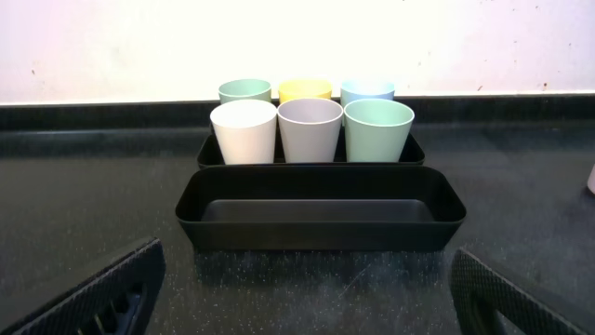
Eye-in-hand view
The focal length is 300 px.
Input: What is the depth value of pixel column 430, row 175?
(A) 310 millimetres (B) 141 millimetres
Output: (A) 310 millimetres
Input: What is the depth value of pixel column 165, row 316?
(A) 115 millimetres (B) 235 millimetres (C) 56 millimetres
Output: (B) 235 millimetres
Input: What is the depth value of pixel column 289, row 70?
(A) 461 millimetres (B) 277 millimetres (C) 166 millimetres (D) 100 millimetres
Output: (A) 461 millimetres
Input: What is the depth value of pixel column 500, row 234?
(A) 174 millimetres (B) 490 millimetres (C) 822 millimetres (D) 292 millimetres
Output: (D) 292 millimetres
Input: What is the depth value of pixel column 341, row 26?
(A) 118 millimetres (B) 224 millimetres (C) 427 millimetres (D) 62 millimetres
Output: (C) 427 millimetres
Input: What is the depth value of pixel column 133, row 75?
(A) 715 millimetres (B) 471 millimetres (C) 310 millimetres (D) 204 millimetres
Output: (B) 471 millimetres
